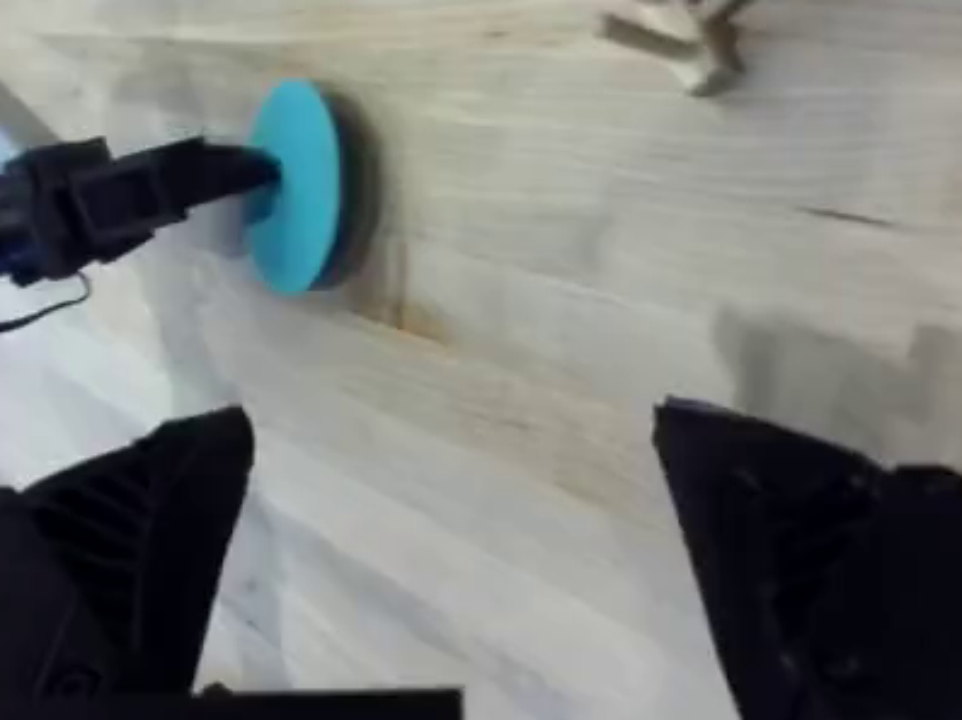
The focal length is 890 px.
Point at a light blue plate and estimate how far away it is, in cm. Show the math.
Pixel: (294, 212)
Edge pixels: (295, 81), (295, 292)
Span in the image = 292 - 81 = 211 px
Real span ≈ 11.2 cm
Depth = focal length · real span / span in the image = 890 · 11.2 / 211 = 47.2 cm
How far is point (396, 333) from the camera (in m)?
0.46
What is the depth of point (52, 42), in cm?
70.0
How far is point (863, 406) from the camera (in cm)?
30.1
